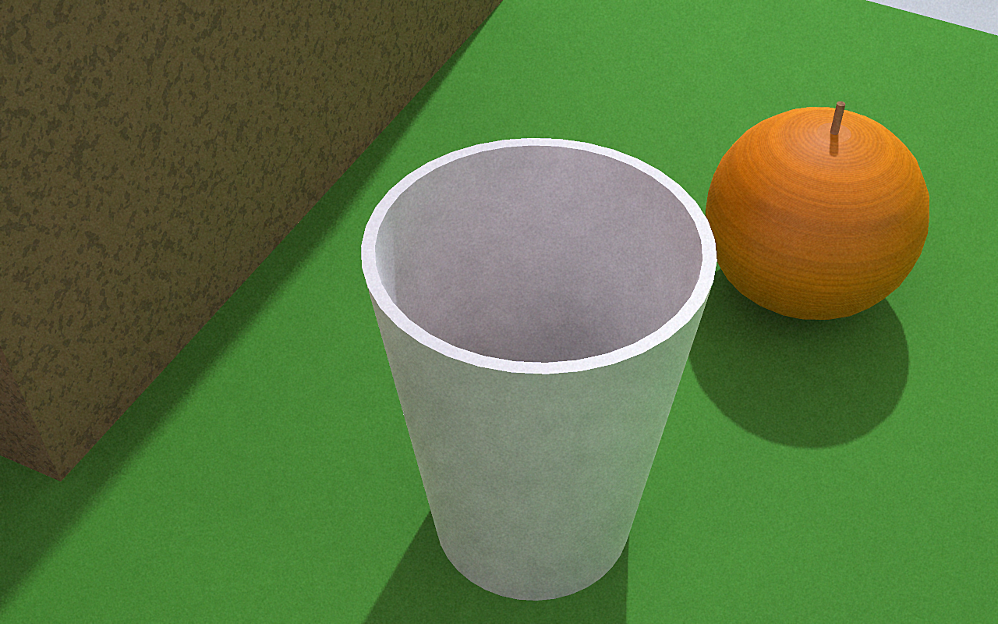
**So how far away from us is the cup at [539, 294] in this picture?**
12.0 inches

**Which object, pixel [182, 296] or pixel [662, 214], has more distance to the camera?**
pixel [182, 296]

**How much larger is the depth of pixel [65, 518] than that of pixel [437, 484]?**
1.8 inches

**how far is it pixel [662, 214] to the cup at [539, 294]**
1.9 inches

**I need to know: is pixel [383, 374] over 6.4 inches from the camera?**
yep

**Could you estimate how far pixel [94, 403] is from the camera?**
13.3 inches

